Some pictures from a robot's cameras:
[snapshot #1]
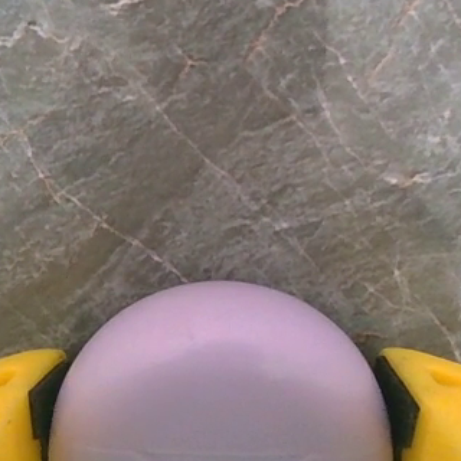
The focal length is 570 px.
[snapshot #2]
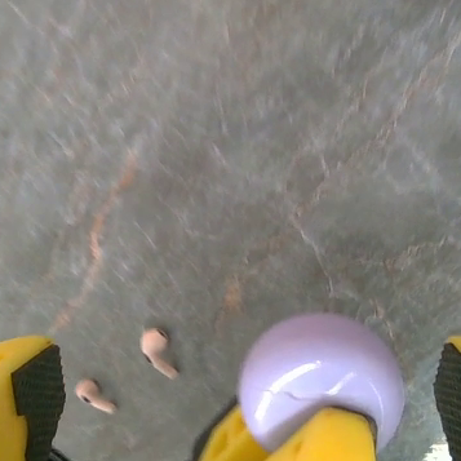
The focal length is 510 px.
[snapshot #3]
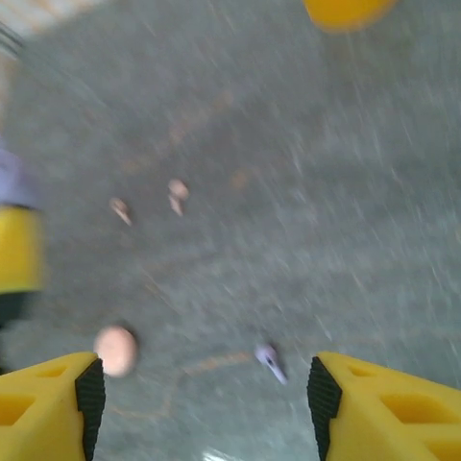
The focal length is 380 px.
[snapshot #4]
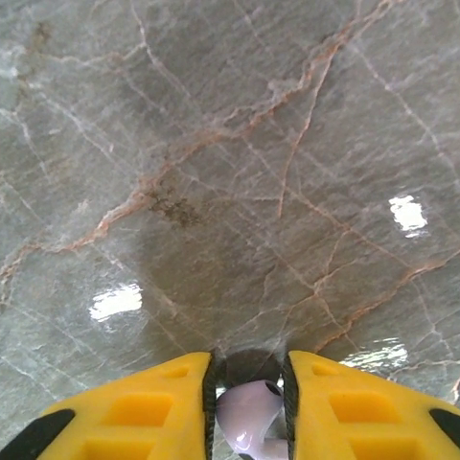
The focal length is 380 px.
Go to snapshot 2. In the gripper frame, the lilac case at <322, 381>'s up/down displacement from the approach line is 4 centimeters down.
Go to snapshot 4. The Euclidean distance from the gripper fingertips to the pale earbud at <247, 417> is 1 centimeter.
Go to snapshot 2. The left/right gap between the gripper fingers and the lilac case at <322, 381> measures 2 centimeters to the right.
